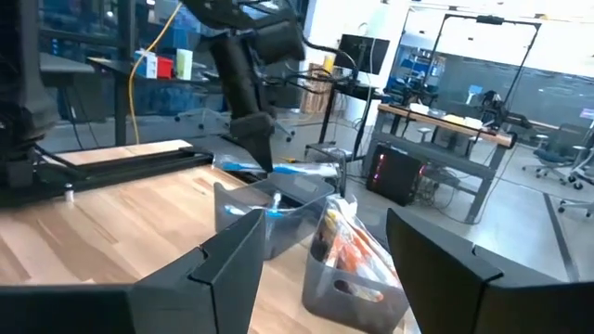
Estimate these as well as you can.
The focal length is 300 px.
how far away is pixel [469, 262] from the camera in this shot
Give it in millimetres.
roughly 66 mm
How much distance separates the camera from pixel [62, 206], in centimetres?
roughly 48.3 cm
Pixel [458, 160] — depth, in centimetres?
roughly 308.9 cm
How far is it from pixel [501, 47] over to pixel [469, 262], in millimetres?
roughly 4453 mm
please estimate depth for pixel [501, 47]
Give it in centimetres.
roughly 356.5 cm
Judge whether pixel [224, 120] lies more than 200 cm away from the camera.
yes
